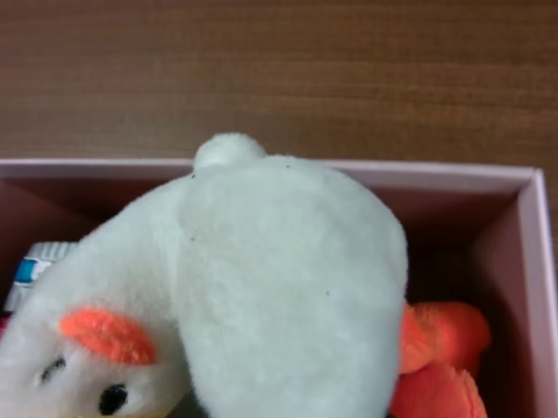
how far is it point (108,156) to point (247,279)
[inches]
8.3 in.
I'd like to know the distance between point (473,49) and point (326,58). [inches]
3.3 in.
Is point (473,49) farther from the camera than point (259,228), or is it the other way around?
Point (473,49).
closer to camera: point (119,173) or point (247,279)?
Point (247,279).
Depth to point (326,58), please. [inches]
8.9 in.
Depth estimate for point (11,123), please. [inches]
10.9 in.
